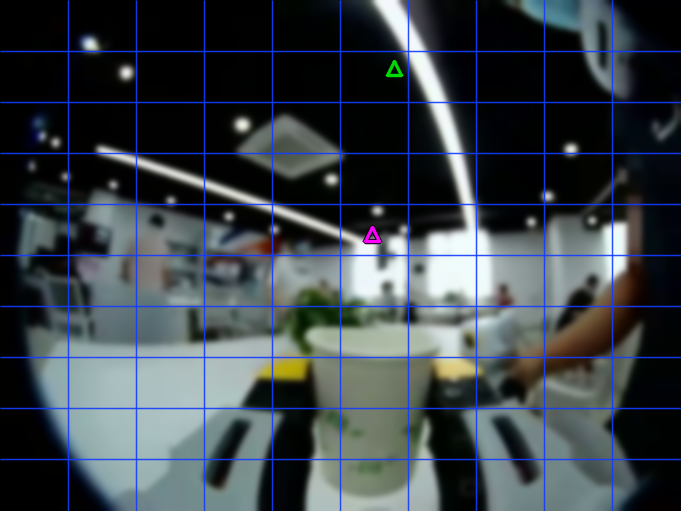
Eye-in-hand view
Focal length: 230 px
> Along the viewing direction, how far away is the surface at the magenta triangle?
It's roughly 6.17m from the lens.
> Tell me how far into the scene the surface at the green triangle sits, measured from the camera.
Depth: 1.42m.
